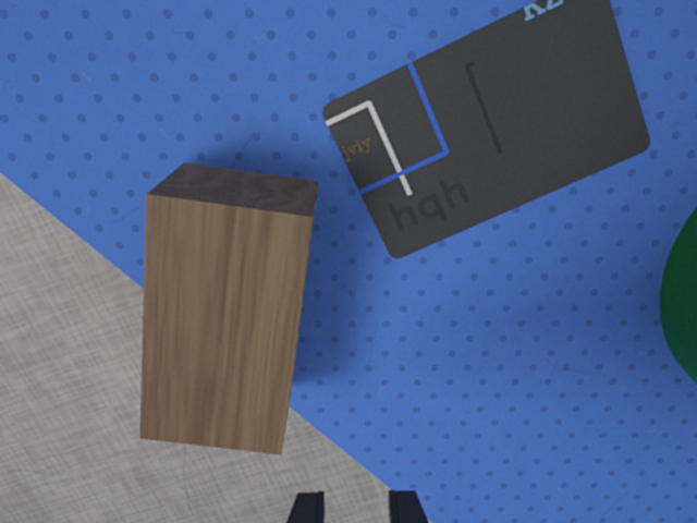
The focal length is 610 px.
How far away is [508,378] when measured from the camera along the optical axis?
0.701 feet

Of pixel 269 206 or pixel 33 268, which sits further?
pixel 33 268

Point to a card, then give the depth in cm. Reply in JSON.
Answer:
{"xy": [490, 122], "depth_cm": 18.1}

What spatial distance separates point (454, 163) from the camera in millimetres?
185

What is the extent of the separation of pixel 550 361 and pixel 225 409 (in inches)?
4.41

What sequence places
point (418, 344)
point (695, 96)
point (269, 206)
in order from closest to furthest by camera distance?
point (269, 206), point (695, 96), point (418, 344)

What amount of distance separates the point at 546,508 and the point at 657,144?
141 mm

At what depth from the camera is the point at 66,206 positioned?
19.0 centimetres

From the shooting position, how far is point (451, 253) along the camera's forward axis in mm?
197

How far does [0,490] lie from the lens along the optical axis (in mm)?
231

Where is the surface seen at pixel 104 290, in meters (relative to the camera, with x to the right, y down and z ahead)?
(-0.081, 0.010, 0.201)

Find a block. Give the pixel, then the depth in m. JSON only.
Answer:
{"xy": [222, 305], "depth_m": 0.162}

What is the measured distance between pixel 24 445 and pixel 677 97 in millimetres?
249

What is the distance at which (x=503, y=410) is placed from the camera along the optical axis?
21.8 cm

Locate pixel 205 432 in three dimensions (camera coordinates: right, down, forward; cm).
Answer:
(-4.2, 4.9, 17.6)

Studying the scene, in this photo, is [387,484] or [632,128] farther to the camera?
[387,484]

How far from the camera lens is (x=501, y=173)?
0.611ft

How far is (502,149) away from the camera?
184mm

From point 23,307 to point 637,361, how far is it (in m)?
0.211
